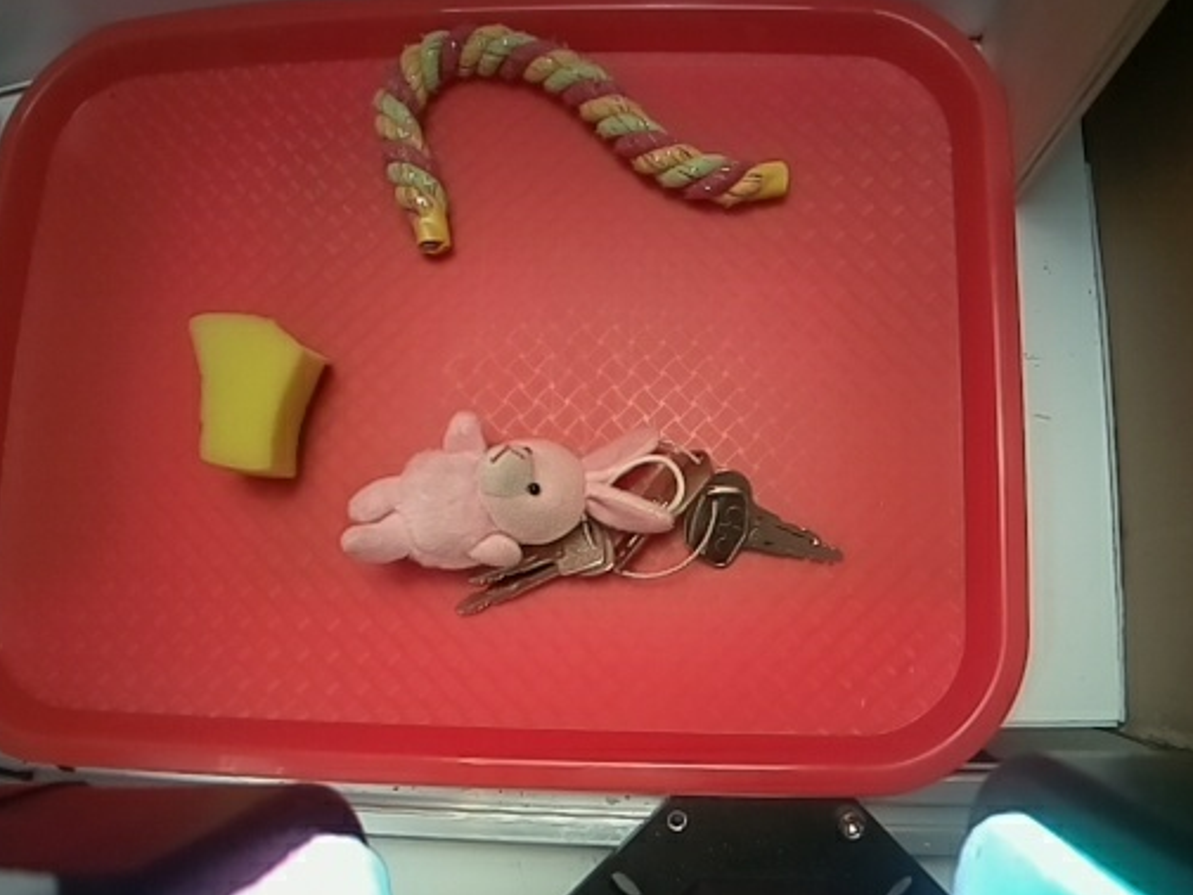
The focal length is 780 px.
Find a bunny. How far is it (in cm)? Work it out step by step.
Pixel: (472, 498)
Edges: (370, 483), (667, 509)
Size in the image = sqrt((667 - 370)^2 + (509 - 483)^2) = 298 px
Physical size ≈ 10.4 cm
Depth = focal length * physical size / size in the image = 780 * 10.4 / 298 = 27.2 cm
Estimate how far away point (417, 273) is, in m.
0.306
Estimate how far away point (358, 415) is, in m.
0.301
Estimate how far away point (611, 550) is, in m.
0.288
